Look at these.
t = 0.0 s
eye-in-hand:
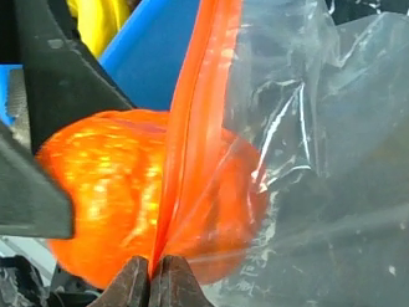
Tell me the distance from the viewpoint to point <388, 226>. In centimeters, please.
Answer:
33.3 centimeters.
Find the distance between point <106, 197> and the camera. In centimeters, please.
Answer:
15.8 centimeters.
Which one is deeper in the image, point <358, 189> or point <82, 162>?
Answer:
Point <358, 189>.
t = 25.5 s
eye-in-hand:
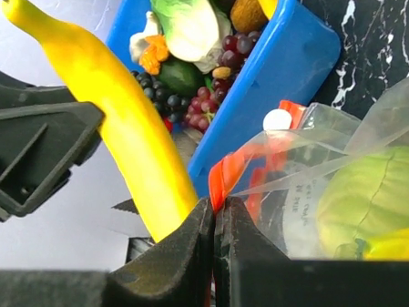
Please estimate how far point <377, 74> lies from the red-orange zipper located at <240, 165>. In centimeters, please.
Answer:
30.0 centimeters.
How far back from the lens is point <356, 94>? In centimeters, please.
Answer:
40.2 centimeters.
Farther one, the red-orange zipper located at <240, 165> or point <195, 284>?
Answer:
The red-orange zipper located at <240, 165>.
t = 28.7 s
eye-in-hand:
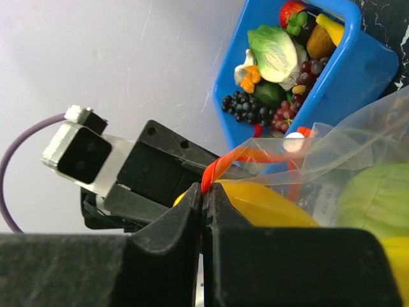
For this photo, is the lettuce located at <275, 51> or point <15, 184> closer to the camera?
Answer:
The lettuce located at <275, 51>.
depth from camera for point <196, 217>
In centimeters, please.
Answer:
11.3 centimeters.
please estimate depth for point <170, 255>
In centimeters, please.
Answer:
6.1 centimeters.
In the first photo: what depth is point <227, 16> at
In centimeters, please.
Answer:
15.8 centimeters.
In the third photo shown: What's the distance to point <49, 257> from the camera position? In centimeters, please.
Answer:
3.3 centimeters.
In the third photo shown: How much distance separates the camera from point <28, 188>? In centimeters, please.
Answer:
66.1 centimeters.
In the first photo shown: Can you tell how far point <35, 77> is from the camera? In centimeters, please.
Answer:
24.4 centimeters.
